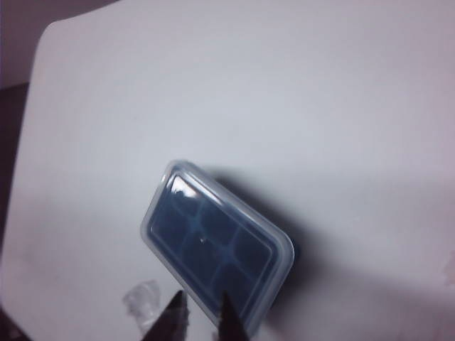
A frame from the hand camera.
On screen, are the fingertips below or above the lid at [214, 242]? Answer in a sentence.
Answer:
In the photo, the fingertips are below the lid at [214, 242].
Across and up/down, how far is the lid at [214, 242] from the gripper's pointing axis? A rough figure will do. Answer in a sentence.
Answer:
Go 4 mm to the left and 63 mm down.
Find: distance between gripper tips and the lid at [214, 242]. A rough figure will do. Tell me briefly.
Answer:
107 mm away.
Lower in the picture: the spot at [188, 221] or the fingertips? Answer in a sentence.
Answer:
The fingertips are lower in the picture.
